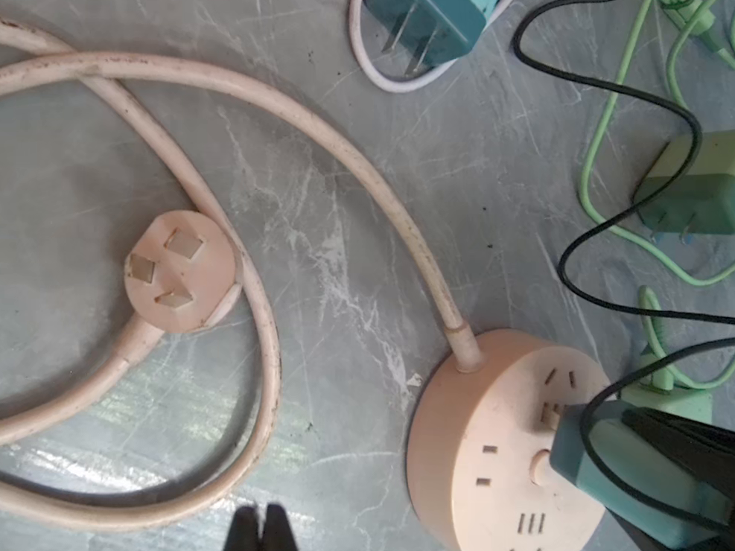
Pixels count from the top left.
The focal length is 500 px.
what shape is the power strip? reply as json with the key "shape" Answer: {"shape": "round"}
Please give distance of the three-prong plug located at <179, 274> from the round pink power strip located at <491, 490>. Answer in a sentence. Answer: A straight line from the three-prong plug located at <179, 274> to the round pink power strip located at <491, 490> would be 155mm long.
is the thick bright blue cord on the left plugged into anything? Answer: the thick cord on the left is actually a pale pinkish beige, and its plug is lying loose.
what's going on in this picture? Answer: a round pinkish-beige power strip with a thick cord lies on a grey marbled surface, with teal and green plugs and some black and green cables around it.
